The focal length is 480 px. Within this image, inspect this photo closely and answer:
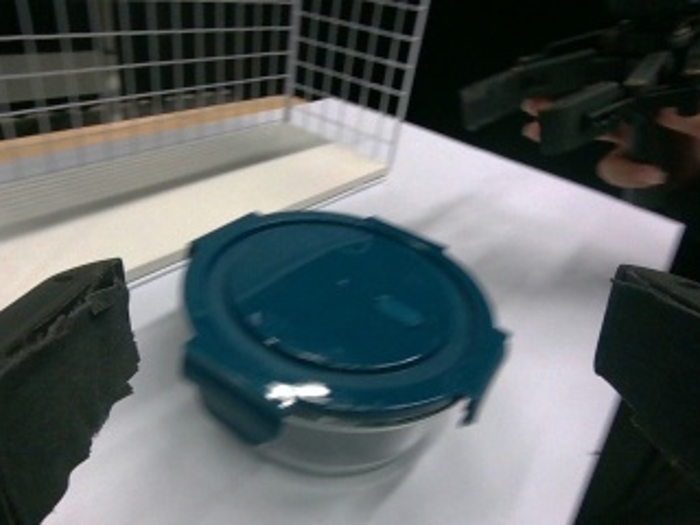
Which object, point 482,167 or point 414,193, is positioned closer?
point 414,193

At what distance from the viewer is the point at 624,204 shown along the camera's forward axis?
57.5 centimetres

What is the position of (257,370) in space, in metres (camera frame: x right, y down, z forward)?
(-0.035, 0.040, 0.174)

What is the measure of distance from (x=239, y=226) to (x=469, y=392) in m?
0.144

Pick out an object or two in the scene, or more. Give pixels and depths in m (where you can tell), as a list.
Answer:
- clear glass-like container (348, 436)
- glossy blue plastic lid (337, 313): 0.207 m

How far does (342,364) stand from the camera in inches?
7.22

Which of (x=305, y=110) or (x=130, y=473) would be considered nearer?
(x=130, y=473)

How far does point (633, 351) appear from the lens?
0.272 feet

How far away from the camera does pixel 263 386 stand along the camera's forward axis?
0.169 meters

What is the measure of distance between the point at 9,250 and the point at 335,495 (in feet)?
0.815

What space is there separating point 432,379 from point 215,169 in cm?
32.4

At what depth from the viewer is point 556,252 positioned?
1.456ft

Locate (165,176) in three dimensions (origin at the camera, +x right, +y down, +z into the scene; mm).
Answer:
(-163, -76, 409)

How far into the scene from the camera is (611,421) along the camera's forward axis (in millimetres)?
281

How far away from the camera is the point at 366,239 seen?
0.875 ft

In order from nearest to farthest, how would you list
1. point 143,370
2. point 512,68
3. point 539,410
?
1. point 143,370
2. point 539,410
3. point 512,68

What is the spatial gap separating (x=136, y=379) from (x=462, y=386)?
0.165 metres

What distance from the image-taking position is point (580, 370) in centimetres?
31.1
